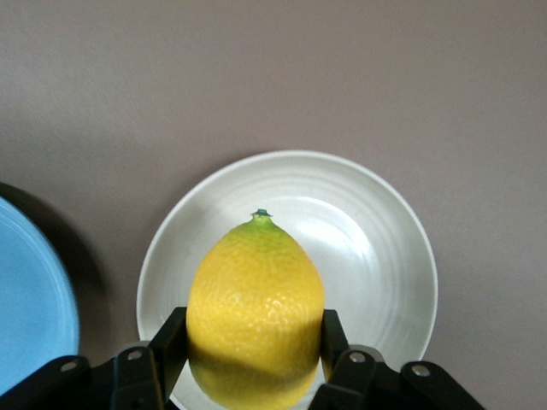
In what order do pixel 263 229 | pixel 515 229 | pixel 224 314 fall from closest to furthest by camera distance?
1. pixel 224 314
2. pixel 263 229
3. pixel 515 229

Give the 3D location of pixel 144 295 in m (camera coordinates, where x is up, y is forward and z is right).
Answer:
(-0.053, 0.199, -0.080)

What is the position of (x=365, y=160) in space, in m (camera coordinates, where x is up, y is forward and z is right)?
(0.035, 0.238, 0.064)

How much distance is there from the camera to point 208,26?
216mm

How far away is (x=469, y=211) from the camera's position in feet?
0.829

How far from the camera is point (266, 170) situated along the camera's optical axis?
0.687 feet

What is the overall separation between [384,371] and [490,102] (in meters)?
0.228

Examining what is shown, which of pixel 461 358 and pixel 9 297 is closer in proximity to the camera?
pixel 9 297

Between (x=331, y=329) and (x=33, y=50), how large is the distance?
238 mm

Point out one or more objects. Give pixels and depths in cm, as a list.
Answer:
- lemon [255, 308]: 12.0 cm
- beige plate [375, 257]: 23.5 cm

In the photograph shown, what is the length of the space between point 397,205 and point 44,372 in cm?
20.4

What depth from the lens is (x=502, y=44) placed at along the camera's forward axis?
24.4cm

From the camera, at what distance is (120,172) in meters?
0.217

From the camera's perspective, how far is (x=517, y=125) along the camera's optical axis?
0.825 feet

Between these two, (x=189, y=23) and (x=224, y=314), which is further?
(x=189, y=23)

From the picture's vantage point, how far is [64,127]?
0.689 feet

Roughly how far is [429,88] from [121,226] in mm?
237

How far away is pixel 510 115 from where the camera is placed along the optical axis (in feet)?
0.820
